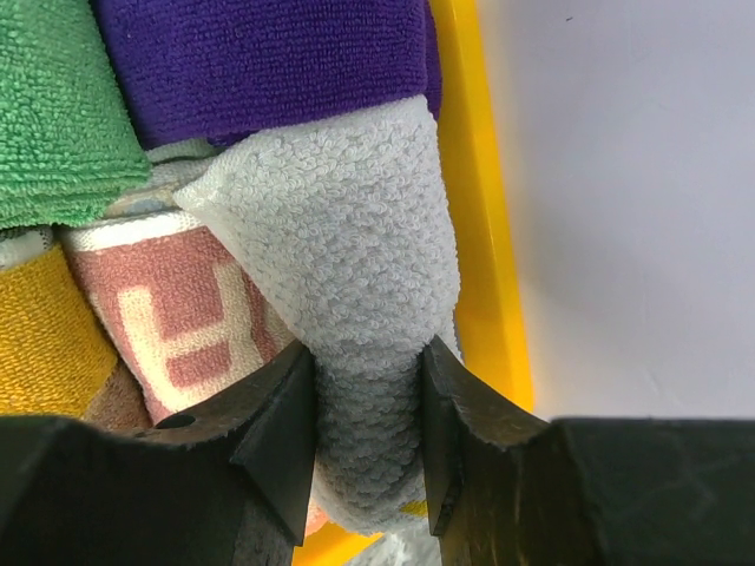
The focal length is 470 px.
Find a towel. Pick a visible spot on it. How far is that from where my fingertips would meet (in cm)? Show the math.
Where the fingertips would meet: pixel (370, 338), depth ≈ 14.9 cm
Towel: pixel (221, 70), depth ≈ 9.3 cm
Forward = object depth - fingertip depth = 9.3 - 14.9 = -5.6 cm
Right of the fingertips ≈ -2.8 cm
Down from the fingertips ≈ -6.1 cm
Straight-line distance = √(forward² + right² + down²) = √((-5.6)² + (-2.8)² + (-6.1)²) = 8.7 cm
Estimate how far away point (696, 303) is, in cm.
13.8
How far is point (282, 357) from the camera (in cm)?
11.4
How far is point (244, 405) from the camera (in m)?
0.085
